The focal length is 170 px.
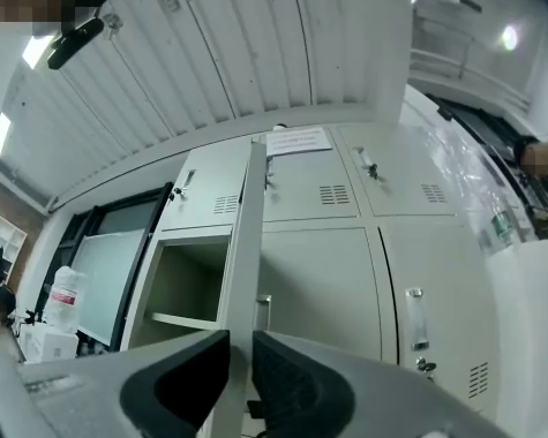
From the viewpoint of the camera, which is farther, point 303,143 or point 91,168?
point 91,168

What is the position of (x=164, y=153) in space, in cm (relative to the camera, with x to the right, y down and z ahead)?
(-116.1, -75.4, 164.5)

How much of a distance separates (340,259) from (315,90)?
1675mm

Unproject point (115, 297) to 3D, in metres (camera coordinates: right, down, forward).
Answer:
(-1.505, 0.732, 1.143)

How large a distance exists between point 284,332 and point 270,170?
17.60 inches

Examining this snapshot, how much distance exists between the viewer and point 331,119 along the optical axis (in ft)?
4.781

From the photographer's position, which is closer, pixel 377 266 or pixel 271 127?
pixel 377 266

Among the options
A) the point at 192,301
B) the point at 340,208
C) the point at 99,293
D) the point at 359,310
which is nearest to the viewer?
the point at 359,310

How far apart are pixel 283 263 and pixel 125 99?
2194 mm

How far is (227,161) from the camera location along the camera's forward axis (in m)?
0.611

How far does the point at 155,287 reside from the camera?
405mm

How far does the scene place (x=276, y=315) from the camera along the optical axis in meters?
0.302

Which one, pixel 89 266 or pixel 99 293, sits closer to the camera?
pixel 99 293

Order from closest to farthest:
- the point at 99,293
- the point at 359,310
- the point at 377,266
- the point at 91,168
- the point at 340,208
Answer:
the point at 359,310, the point at 377,266, the point at 340,208, the point at 99,293, the point at 91,168

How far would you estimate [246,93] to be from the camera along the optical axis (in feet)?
4.767

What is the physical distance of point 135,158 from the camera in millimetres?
1746

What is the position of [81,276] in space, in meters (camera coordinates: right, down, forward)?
(-1.435, 0.387, 0.783)

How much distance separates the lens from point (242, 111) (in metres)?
1.593

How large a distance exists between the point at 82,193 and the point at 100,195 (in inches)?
18.62

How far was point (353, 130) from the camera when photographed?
0.621m

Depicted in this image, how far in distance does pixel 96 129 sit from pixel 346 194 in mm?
2688

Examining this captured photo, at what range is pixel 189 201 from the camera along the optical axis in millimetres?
524

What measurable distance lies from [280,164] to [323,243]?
298 mm
